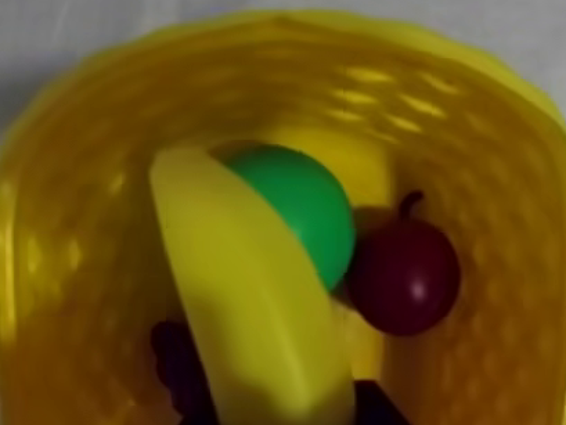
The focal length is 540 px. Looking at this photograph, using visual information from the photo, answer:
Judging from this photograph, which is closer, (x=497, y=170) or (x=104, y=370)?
(x=497, y=170)

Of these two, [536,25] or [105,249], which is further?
[536,25]

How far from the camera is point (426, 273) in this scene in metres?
0.212

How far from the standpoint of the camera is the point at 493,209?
0.620 ft

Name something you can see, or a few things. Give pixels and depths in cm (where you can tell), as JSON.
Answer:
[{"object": "small red fruit", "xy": [404, 274], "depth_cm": 21.3}, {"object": "curved yellow toy banana", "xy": [248, 324]}, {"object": "round green toy fruit", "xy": [298, 212]}]

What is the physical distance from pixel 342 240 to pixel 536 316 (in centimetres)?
7.9

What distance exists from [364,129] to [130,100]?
0.095 metres

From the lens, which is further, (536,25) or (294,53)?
(536,25)

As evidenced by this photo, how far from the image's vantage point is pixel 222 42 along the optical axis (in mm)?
159

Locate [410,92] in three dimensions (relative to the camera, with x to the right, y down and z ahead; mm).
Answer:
(44, -42, 180)

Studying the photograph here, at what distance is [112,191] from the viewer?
7.72 inches

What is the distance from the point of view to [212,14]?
0.263 m

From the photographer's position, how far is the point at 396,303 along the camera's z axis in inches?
8.39

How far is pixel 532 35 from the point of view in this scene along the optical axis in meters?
0.255

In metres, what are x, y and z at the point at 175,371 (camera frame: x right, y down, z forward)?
(-0.047, 0.069, 0.223)

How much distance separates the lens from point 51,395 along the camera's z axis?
0.593 feet

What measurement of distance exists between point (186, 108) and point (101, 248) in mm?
63
